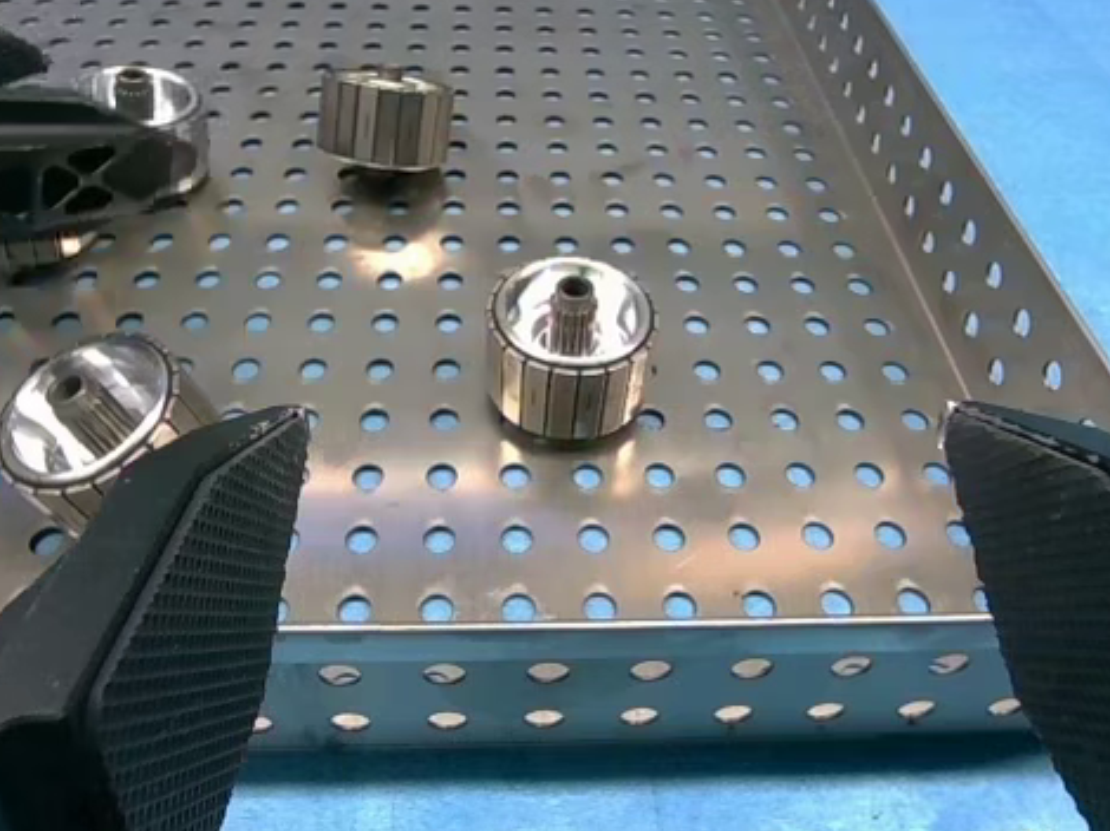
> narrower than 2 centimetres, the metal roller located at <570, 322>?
nope
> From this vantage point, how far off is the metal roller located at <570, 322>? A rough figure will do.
20 centimetres
